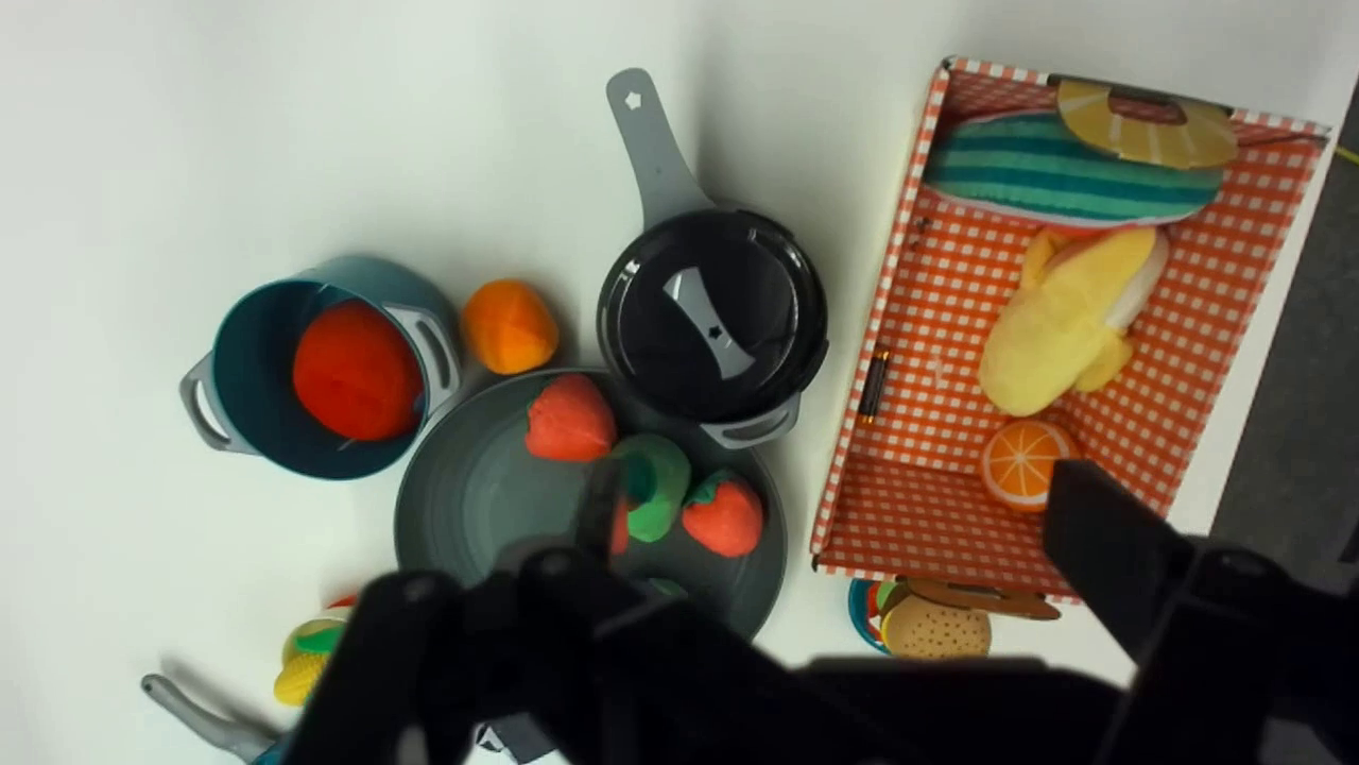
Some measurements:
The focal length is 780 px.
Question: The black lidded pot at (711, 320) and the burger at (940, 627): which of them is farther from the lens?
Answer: burger

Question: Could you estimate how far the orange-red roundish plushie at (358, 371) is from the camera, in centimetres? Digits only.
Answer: 41.5

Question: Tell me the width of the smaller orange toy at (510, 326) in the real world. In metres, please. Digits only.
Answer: 0.052

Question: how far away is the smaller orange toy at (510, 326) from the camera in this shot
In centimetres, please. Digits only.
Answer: 44.0

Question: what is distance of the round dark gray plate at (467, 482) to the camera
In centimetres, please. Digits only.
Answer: 50.6

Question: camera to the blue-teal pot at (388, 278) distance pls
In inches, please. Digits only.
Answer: 17.4

